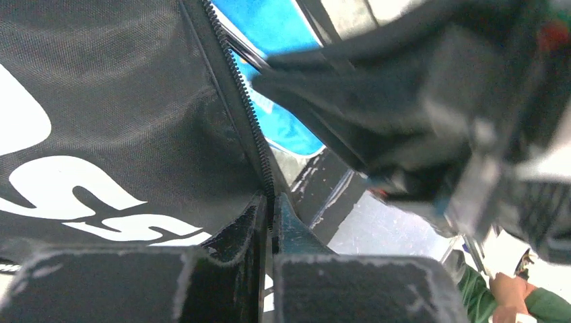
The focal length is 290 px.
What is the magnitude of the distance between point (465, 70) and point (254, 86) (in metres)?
0.118

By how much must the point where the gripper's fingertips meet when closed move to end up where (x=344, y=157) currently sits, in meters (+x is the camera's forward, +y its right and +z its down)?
(0.007, 0.038, -0.020)

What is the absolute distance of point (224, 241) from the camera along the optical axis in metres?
0.083

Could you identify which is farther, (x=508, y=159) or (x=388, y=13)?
(x=388, y=13)

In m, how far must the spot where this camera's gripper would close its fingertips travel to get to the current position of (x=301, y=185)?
0.208

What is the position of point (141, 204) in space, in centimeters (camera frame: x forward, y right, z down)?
(14.9, -7.3, 2.1)

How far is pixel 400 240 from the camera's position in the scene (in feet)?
1.791

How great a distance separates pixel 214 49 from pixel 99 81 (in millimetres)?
50

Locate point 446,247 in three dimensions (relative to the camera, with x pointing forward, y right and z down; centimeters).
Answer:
(69.9, 39.3, 20.4)

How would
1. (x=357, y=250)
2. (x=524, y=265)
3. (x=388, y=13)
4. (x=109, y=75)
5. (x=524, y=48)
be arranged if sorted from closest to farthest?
1. (x=524, y=48)
2. (x=109, y=75)
3. (x=388, y=13)
4. (x=357, y=250)
5. (x=524, y=265)

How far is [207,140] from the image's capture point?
0.141 m

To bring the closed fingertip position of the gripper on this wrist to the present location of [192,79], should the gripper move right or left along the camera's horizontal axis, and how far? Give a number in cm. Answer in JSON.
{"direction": "left", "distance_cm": 3.4}

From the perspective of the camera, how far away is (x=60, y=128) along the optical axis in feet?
0.398

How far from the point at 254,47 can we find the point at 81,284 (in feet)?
0.775

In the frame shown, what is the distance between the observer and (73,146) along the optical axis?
0.125 metres

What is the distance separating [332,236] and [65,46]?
1.227 ft

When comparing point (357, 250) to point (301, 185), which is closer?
point (301, 185)

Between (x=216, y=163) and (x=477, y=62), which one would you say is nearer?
(x=477, y=62)

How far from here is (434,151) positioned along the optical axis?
8.1 cm

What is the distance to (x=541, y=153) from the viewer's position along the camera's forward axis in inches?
2.40

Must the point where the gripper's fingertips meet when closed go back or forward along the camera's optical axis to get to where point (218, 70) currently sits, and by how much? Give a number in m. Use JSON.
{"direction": "back", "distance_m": 0.031}

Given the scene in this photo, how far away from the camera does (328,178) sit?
0.377 m

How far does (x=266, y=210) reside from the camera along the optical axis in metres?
0.119

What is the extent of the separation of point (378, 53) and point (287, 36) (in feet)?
0.589

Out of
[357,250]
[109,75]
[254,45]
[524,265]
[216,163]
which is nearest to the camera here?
[109,75]

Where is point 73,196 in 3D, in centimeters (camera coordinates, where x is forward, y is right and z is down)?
(13.9, -10.2, 1.6)

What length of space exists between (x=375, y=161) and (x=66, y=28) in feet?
0.435
